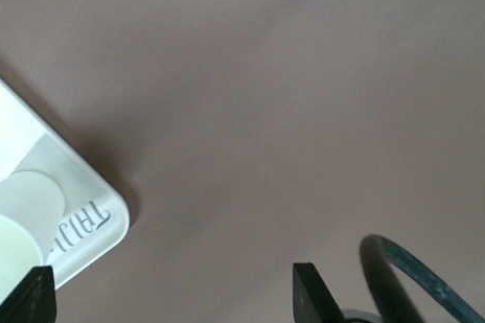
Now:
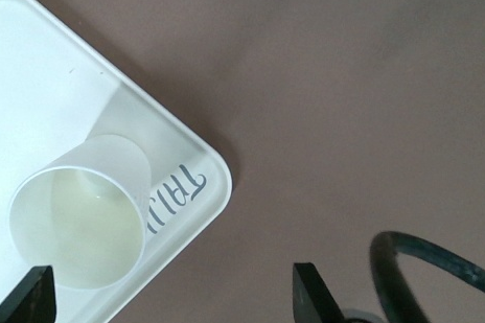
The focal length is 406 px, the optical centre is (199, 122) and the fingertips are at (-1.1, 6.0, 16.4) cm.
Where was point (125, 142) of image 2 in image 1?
[44, 179]
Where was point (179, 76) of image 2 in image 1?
[96, 132]
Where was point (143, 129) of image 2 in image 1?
[61, 169]
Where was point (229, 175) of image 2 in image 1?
[127, 215]
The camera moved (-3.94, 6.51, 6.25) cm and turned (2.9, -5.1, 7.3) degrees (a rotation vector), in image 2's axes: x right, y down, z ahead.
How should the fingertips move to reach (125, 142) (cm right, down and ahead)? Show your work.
Same point in image 1: (44, 179)
Lens distortion: small
Corrected for the turn = (44, 179) rotated by (-2.9, 5.1, -7.3) degrees = (92, 215)
Parallax in y = 215 − 142 = 73 px
Pixels from centre = 215 − 122 = 93 px
Depth = (focal length × move down − pixels from centre × move ahead) / parallax = (406 × 6.51 − 93 × 6.25) / 73 = (2643.06 − 581.25) / 73 = 2061.81 / 73 = 28.2 cm
Right of the camera = (x − centre x) × depth / focal length = (125 − 199) × 28.2 / 406 = -5.1 cm
Down from the camera = (y − centre y) × depth / focal length = (142 − 122) × 28.2 / 406 = 1.4 cm
From the fingertips = (right, down, depth) − fingertips = (-5.1, 1.4, 28.2) − (-1.1, 6.0, 16.4) = (-4.0, -4.6, 11.8) cm
Between the fingers? no
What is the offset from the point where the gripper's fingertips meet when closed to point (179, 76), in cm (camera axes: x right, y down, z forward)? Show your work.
Same point in image 1: (96, 132)
Lens distortion: small
Corrected for the turn = (96, 132) rotated by (-2.9, 5.1, -7.3) degrees = (137, 163)
Parallax in y = 163 − 76 = 87 px
Pixels from centre = 163 − 122 = 41 px
Depth = (focal length × move down − pixels from centre × move ahead) / parallax = (406 × 6.51 − 41 × 6.25) / 87 = (2643.06 − 256.25) / 87 = 2386.81 / 87 = 27.4 cm
Right of the camera = (x − centre x) × depth / focal length = (179 − 199) × 27.4 / 406 = -1.3 cm
Down from the camera = (y − centre y) × depth / focal length = (76 − 122) × 27.4 / 406 = -3.1 cm
From the fingertips = (right, down, depth) − fingertips = (-1.3, -3.1, 27.4) − (-1.1, 6.0, 16.4) = (-0.2, -9.1, 11.0) cm
Between the fingers? no
